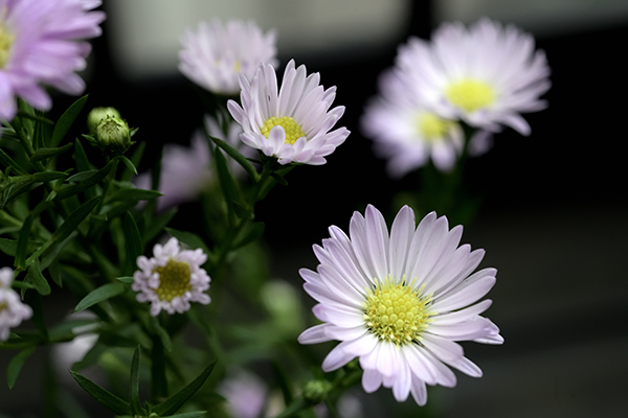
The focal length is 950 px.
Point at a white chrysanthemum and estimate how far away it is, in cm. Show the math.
Pixel: (399, 302)
Endpoints: (326, 239), (480, 371)
Size in the image = sqrt((480 - 326)^2 + (371 - 239)^2) = 203 px
Physical size: about 3.0 cm
Distance from the camera = focal length * physical size / size in the image = 950 * 3.0 / 203 = 14.0 cm
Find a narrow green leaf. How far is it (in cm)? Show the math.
Pixel: (135, 385)
Endpoints: (135, 348), (136, 415)
Size in the image = sqrt((136 - 135)^2 + (415 - 348)^2) = 67 px
Physical size: about 1.0 cm
Distance from the camera = focal length * physical size / size in the image = 950 * 1.0 / 67 = 14.2 cm
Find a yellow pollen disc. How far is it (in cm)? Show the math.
Pixel: (397, 311)
Endpoints: (366, 291), (426, 328)
Size in the image = sqrt((426 - 366)^2 + (328 - 291)^2) = 70 px
Physical size: about 1.1 cm
Distance from the camera = focal length * physical size / size in the image = 950 * 1.1 / 70 = 14.9 cm
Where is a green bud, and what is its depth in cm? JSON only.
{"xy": [113, 135], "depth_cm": 13.8}
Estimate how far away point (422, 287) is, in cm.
14.4
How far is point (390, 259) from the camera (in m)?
0.14
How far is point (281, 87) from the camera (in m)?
0.14
